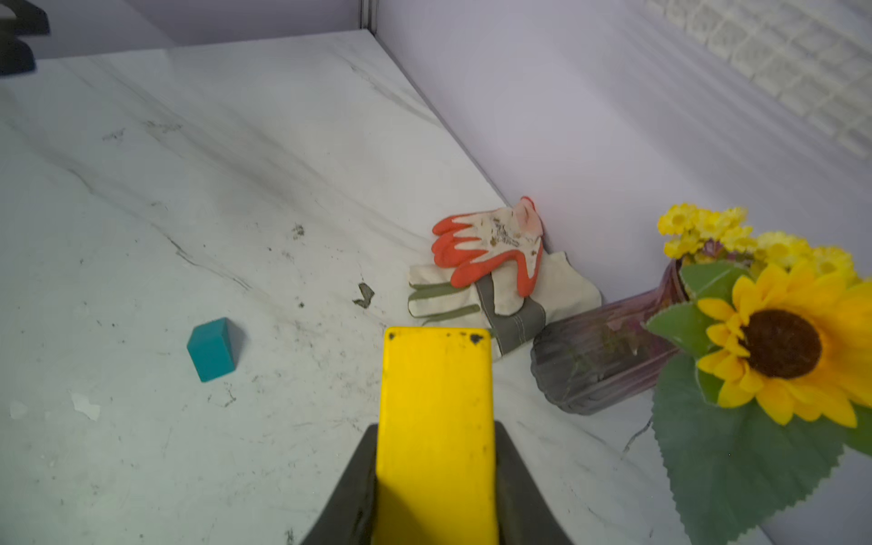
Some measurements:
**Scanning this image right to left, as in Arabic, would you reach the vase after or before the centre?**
before

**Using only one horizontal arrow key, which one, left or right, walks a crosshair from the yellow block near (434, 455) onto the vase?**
right

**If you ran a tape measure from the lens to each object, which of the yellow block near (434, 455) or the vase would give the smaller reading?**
the yellow block

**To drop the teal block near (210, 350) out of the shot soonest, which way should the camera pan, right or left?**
right

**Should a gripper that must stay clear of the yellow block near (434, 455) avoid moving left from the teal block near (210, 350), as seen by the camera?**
no

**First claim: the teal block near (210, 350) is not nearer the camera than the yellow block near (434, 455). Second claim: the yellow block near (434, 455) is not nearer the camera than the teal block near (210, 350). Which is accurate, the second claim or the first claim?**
the first claim

